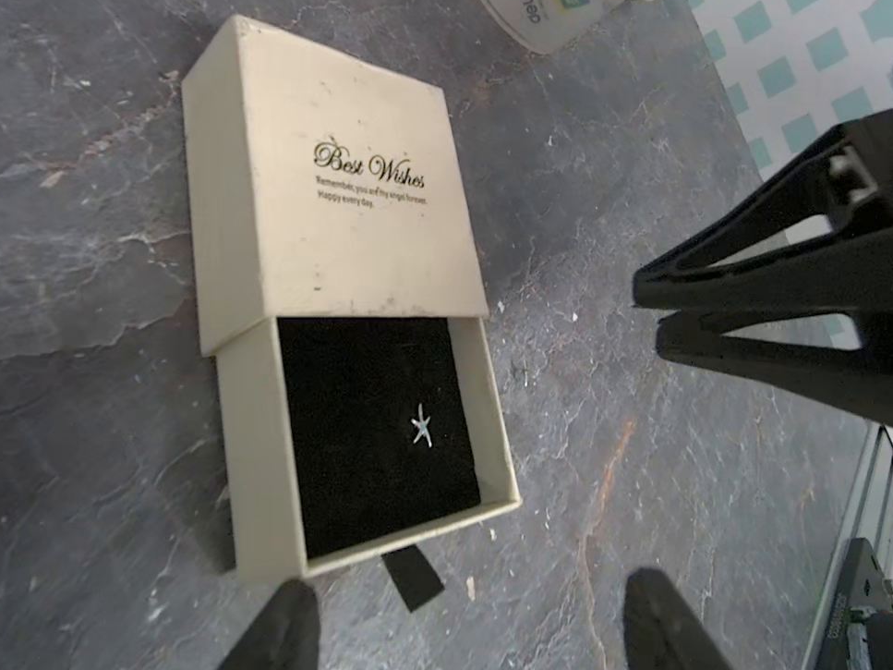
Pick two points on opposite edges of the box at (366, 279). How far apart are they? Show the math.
True size ~ 8.2 cm
Opposite edges: (198, 308), (476, 261)
Size in pixels = sqrt((476 - 198)**2 + (308 - 261)**2) = 282 px
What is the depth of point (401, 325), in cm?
19.1
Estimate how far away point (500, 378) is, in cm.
24.6
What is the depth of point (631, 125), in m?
0.424
